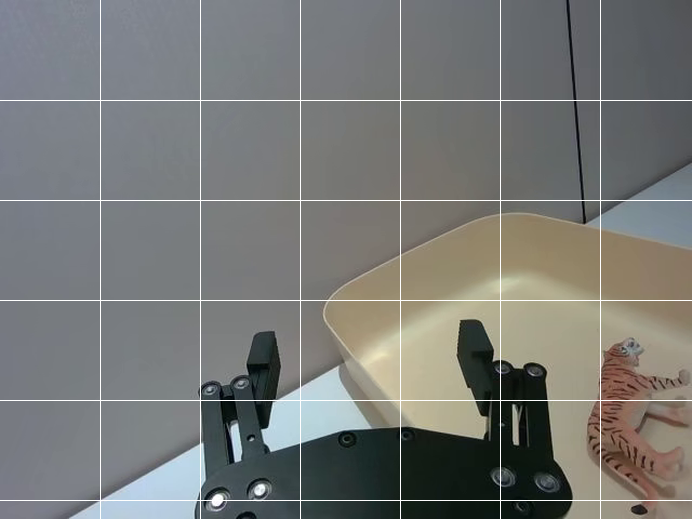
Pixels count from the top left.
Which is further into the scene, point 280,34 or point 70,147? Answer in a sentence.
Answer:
I'd go with point 280,34.
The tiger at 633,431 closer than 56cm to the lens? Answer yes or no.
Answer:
yes
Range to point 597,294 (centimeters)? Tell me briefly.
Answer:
Roughly 39.8cm from the viewpoint.
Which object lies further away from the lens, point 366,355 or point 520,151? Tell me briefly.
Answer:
Farther: point 520,151
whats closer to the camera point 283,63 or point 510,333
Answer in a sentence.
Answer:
Point 283,63 sits closer.
